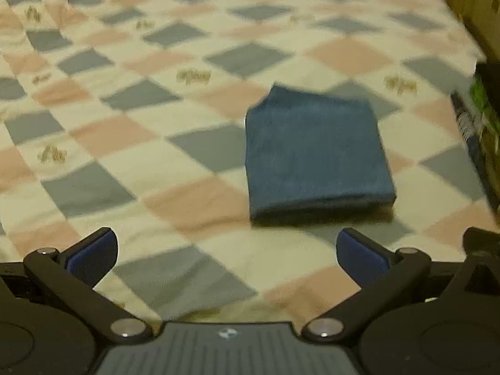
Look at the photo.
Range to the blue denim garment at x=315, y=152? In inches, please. 23 in
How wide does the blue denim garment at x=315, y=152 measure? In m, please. 0.25 m
